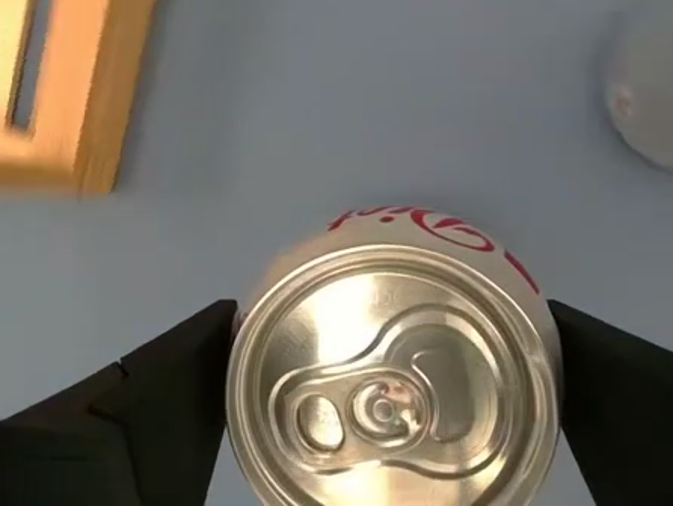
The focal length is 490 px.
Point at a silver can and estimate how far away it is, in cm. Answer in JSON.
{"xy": [391, 378], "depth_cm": 8.4}
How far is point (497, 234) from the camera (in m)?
0.184
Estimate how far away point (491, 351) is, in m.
0.083
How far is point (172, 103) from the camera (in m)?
0.197
